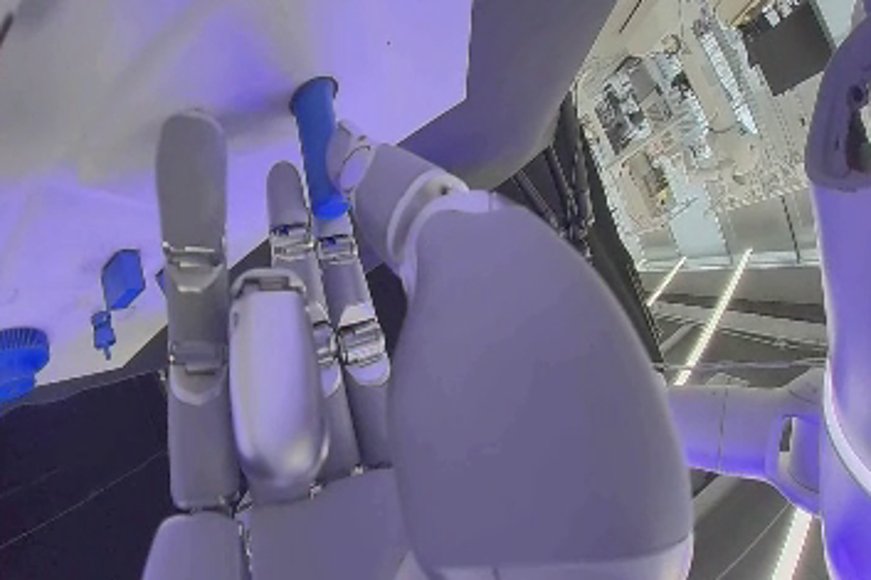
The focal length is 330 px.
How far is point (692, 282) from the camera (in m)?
3.685
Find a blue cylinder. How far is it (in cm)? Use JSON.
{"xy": [314, 114], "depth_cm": 11.5}
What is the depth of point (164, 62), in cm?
7.3
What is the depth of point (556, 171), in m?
0.696
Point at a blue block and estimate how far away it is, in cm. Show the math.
Position in the image: (122, 275)
Edge pixels: (123, 250), (123, 307)
Apparent size = 307 - 250 = 57 px
Physical size: about 2.2 cm
Depth = focal length * physical size / apparent size = 330 * 2.2 / 57 = 12.7 cm
